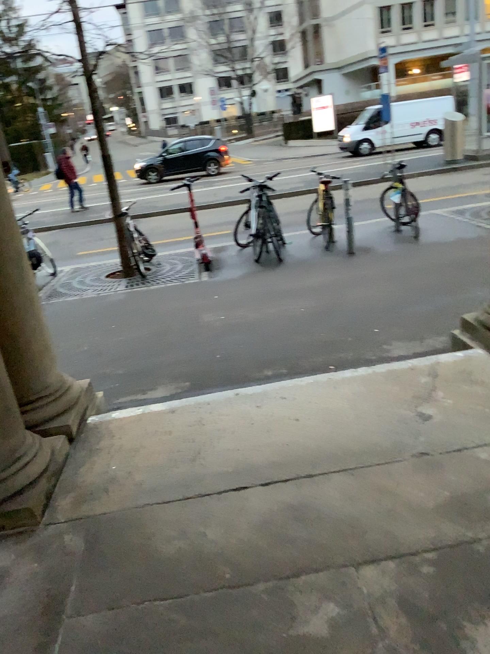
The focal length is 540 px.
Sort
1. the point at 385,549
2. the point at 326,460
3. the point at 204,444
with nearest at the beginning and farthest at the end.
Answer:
1. the point at 385,549
2. the point at 326,460
3. the point at 204,444

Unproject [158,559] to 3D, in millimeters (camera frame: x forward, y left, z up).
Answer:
(1962, 311, -869)

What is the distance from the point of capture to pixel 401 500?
2.07 m

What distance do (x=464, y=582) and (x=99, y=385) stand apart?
2.91 metres

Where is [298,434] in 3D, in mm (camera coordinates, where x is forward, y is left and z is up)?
(2625, -266, -555)

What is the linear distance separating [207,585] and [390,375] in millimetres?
1676

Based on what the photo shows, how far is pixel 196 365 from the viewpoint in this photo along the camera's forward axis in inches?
163

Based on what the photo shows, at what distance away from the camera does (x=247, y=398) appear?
3062 mm

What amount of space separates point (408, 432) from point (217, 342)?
90.5 inches

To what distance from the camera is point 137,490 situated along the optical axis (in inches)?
93.7

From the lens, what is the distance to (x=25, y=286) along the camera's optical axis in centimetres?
281

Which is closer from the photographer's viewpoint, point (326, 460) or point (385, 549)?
point (385, 549)

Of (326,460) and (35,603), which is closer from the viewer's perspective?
(35,603)

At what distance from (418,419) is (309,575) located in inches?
42.3

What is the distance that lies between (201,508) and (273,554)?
16.2 inches

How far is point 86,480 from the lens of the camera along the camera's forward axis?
2.51 metres

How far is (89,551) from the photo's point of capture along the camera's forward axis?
2.05 m

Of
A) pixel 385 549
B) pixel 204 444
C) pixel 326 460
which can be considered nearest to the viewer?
pixel 385 549

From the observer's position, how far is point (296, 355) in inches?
161

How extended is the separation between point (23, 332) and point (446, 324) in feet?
10.2

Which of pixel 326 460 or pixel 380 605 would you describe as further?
pixel 326 460

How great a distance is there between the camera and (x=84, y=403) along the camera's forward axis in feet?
10.3

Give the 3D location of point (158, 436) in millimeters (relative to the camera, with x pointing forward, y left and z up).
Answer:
(2809, 445, -608)
